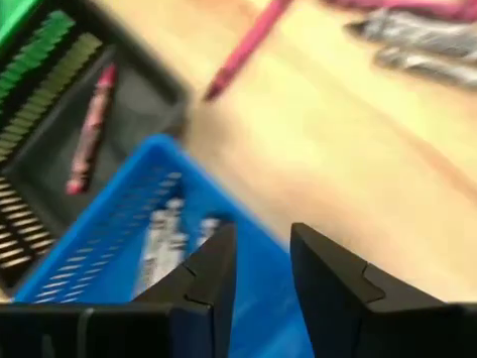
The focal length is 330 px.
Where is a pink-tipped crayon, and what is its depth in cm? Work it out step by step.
Position in the image: (91, 129)
Endpoints: (74, 194), (107, 66)
Size in pixels = √((107 - 74)² + (194 - 66)²) = 132 px
Physical size ≈ 9.2 cm
Distance from the camera = focal length × physical size / size in pixels = 330 × 9.2 / 132 = 23.0 cm
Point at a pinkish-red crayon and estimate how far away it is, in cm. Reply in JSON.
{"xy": [265, 21], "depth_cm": 20.9}
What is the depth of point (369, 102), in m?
0.198
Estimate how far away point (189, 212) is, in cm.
21.4
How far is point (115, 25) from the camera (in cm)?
18.0
